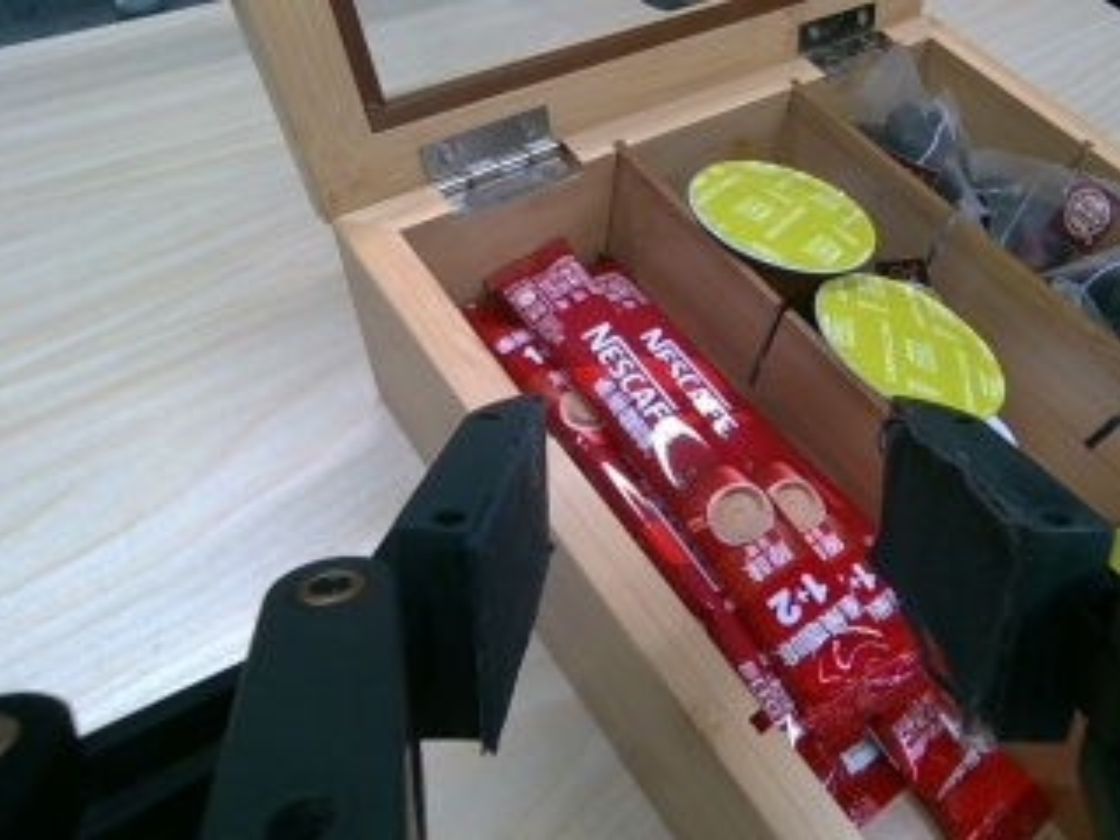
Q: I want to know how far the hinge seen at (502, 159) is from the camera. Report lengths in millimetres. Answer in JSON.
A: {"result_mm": 204}
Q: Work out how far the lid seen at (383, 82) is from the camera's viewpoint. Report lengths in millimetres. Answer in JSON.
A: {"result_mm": 183}
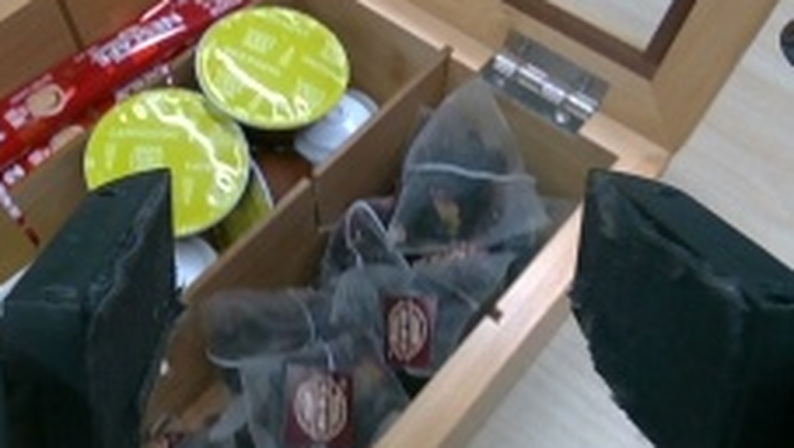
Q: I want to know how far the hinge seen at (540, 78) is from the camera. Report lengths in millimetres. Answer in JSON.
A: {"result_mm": 254}
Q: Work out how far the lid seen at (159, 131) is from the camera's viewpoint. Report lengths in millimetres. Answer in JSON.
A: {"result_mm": 254}
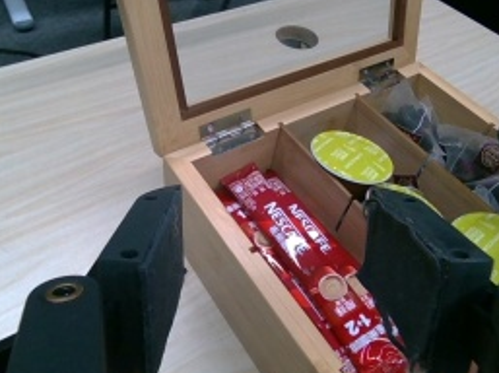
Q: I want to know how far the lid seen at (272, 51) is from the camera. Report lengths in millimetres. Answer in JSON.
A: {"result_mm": 275}
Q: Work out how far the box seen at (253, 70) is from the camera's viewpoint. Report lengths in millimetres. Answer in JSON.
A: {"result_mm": 271}
